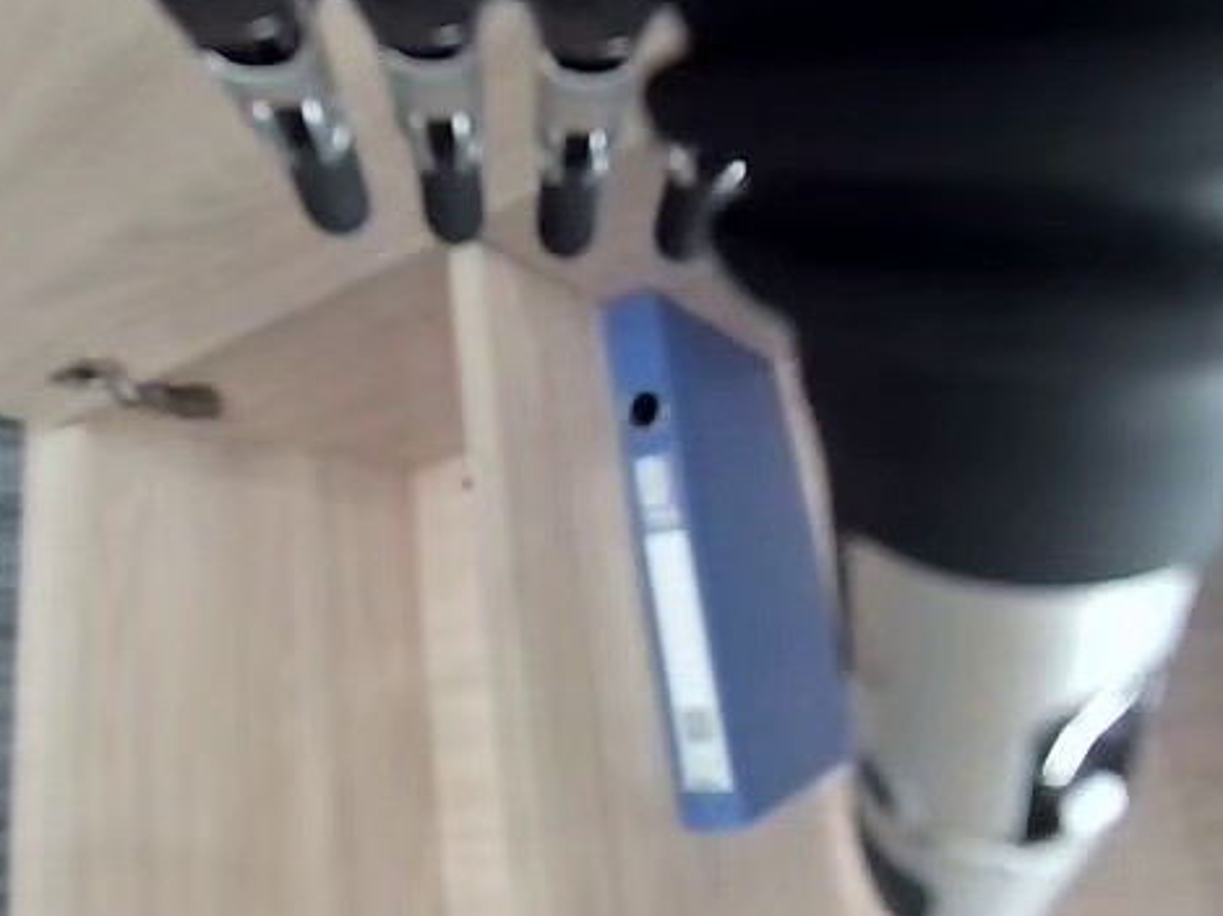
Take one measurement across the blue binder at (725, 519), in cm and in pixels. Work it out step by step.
Real size ≈ 29.2 cm
Endpoints: (694, 319), (770, 806)
Apparent size = √((770 − 694)² + (806 − 319)²) = 493 px
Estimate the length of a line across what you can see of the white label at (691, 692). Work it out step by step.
Real size ≈ 13.9 cm
Endpoints: (663, 530), (709, 790)
Apparent size = √((709 − 663)² + (790 − 530)²) = 264 px
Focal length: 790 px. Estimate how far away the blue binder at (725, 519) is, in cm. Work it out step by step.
Distance from the camera = focal length × real size ÷ apparent size = 790 × 29.2 ÷ 493 = 46.8 cm
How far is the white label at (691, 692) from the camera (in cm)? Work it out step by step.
Distance from the camera = focal length × real size ÷ apparent size = 790 × 13.9 ÷ 264 = 41.6 cm
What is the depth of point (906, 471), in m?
0.051
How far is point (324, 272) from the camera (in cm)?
40.7
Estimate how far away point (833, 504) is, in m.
0.060
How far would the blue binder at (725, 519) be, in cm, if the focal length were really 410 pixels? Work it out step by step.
Distance from the camera = focal length × real size ÷ apparent size = 410 × 29.2 ÷ 493 = 24.3 cm
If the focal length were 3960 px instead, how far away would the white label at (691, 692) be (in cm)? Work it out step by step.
Distance from the camera = focal length × real size ÷ apparent size = 3960 × 13.9 ÷ 264 = 208.5 cm
